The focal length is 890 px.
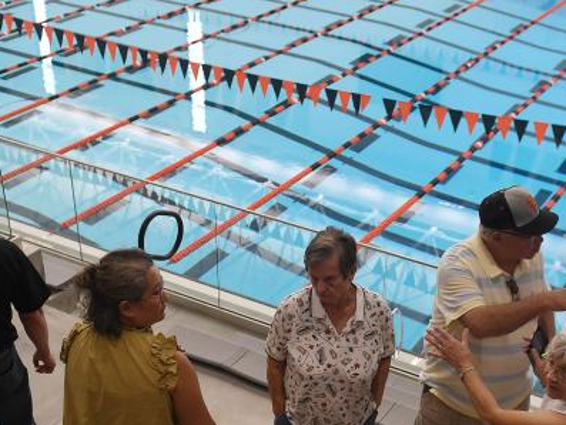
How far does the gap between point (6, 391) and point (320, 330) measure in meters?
1.12

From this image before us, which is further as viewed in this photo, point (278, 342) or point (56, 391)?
point (56, 391)

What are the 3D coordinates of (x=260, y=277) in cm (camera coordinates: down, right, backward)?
(35, -12, -486)

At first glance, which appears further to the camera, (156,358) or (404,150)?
(404,150)

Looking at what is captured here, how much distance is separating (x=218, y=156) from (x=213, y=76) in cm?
197

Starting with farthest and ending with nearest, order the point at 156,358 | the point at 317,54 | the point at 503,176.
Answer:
the point at 317,54 → the point at 503,176 → the point at 156,358

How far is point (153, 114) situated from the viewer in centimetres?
949

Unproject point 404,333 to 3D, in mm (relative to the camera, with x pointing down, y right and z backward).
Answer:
(588, 592, -4288)

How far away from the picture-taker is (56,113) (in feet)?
30.9

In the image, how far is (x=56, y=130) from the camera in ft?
29.4

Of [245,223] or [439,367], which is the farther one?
[245,223]

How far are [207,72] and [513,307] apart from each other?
7.96 m

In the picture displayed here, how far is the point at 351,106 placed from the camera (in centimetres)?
962

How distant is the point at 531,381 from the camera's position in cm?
303

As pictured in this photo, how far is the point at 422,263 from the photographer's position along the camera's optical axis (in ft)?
13.4

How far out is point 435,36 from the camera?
12085mm

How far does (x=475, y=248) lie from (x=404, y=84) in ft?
25.8

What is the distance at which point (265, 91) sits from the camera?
386 inches

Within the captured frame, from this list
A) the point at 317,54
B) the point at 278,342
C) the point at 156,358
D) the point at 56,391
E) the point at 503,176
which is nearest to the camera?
the point at 156,358

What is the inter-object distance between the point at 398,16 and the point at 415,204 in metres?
5.74

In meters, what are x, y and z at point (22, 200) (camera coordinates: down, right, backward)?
(-0.06, -1.50, -5.37)

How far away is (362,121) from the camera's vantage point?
9.46m

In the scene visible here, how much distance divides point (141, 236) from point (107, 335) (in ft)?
3.21
